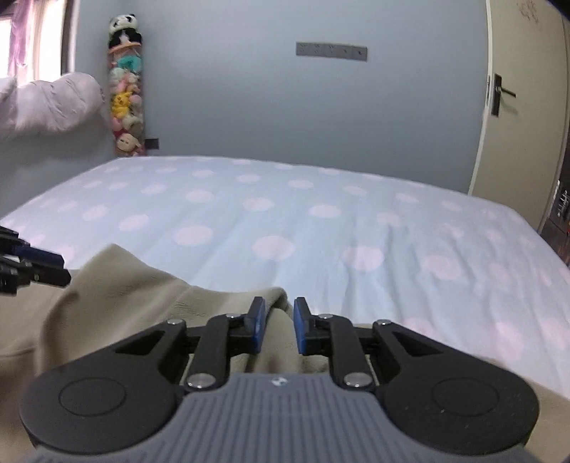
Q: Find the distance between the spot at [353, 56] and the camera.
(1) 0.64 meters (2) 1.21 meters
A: 2
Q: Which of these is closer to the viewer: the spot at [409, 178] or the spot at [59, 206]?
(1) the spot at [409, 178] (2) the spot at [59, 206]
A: 2
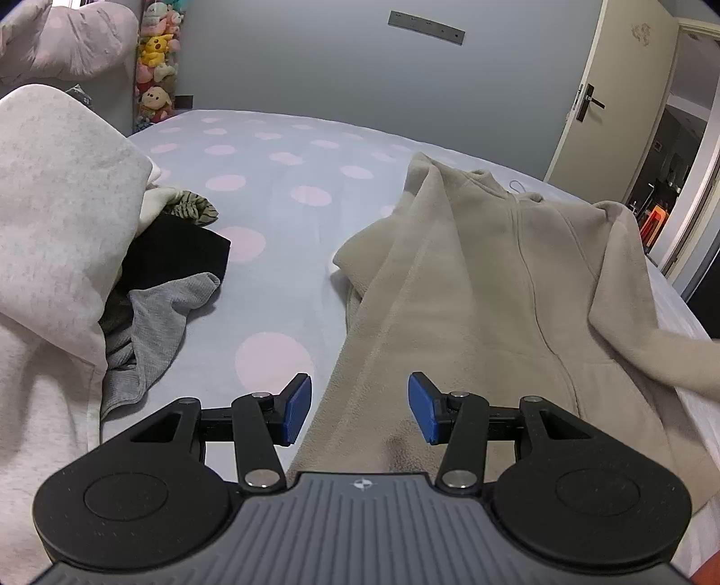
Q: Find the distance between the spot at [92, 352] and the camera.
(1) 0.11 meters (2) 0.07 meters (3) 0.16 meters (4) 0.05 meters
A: 3
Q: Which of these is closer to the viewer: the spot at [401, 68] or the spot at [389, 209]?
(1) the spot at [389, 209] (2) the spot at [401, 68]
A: 1
